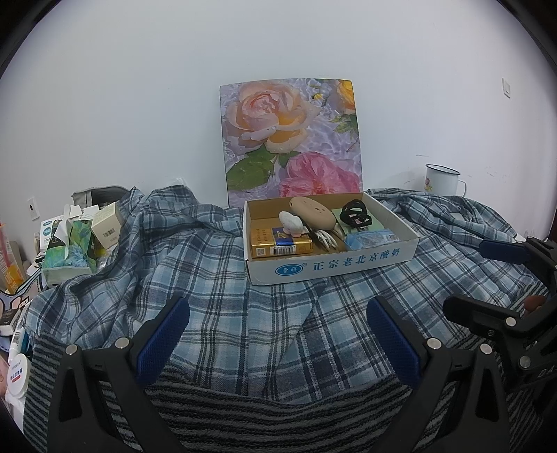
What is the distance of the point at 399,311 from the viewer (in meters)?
0.197

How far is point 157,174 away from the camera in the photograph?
45.2cm

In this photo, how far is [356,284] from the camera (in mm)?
245

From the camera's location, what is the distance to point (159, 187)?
467mm

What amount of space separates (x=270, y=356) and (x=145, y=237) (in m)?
0.286

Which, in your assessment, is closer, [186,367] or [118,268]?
[186,367]

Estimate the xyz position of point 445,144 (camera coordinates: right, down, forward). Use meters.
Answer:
(0.536, -0.291, 0.484)

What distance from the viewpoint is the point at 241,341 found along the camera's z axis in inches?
7.32

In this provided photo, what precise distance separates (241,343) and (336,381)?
9.6 cm

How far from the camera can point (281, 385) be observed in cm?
14.4

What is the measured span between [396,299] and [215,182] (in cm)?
44.0

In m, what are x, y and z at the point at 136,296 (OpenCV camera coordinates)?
(-0.186, 0.080, 0.227)

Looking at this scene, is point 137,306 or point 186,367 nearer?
point 186,367

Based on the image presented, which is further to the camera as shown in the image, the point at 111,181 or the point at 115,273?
the point at 111,181

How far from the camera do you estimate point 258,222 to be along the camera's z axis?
0.387m

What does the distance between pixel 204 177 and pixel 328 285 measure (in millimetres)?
379

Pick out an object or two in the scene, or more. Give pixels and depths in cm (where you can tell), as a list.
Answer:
- gold cigarette pack (278, 242): 29.4 cm
- floral rose-print board (290, 139): 41.3 cm
- shallow white cardboard box (330, 266): 24.7 cm
- green tissue box (70, 250)
- grey-and-black striped knit fabric (278, 418): 10.2 cm

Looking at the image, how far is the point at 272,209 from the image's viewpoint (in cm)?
39.4
